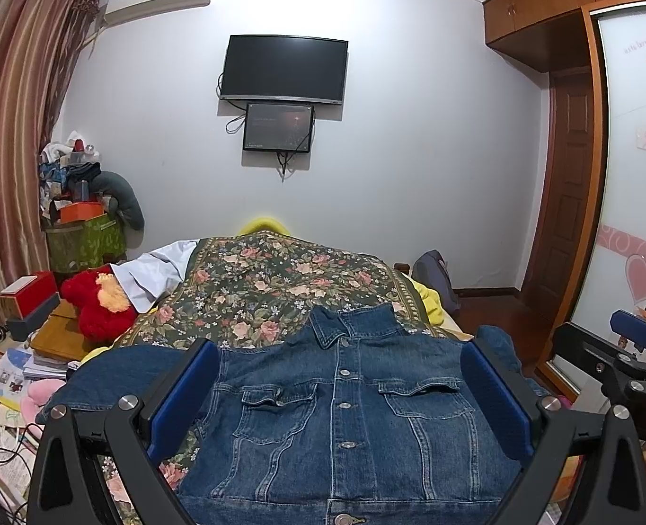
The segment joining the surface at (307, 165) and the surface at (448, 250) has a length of 1.2 metres.
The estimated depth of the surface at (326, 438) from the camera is 0.3 metres.
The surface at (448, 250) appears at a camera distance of 2.0 metres.
